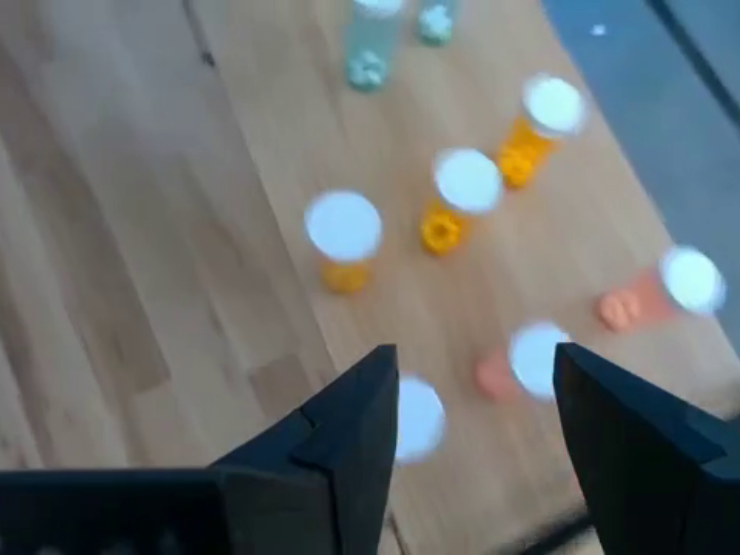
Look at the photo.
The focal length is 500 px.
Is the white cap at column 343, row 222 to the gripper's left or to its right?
left
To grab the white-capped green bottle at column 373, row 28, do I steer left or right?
left
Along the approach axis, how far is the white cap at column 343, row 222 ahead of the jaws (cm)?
8.8 cm
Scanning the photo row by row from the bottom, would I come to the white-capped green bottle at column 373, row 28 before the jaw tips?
no
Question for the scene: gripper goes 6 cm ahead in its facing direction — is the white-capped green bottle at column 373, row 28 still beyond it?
yes
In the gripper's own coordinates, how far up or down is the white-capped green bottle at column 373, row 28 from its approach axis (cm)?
up: 8.3 cm
